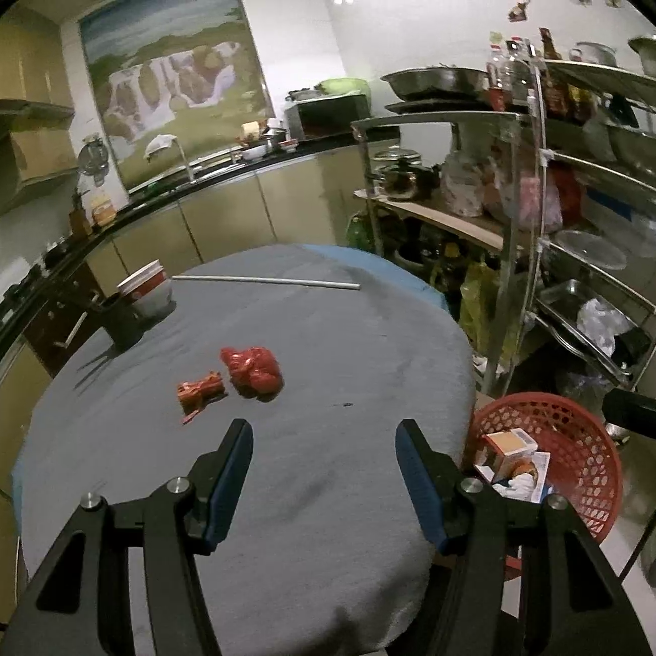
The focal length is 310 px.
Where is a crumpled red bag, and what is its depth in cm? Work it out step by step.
Location: (252, 372)
Edge pixels: (228, 373), (280, 371)
Span in the image = sqrt((280 - 228)^2 + (373 - 371)^2) = 52 px
Actual span: about 6.8 cm
Distance from the camera = focal length * actual span / span in the image = 310 * 6.8 / 52 = 40.5 cm
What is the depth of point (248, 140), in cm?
153.9
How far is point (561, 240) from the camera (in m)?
0.454
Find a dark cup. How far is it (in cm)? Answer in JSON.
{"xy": [120, 323], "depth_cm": 54.2}
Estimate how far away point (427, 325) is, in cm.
40.2
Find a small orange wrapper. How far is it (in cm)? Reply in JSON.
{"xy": [199, 394], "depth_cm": 38.6}
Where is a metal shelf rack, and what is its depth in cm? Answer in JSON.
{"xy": [539, 178], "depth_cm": 40.6}
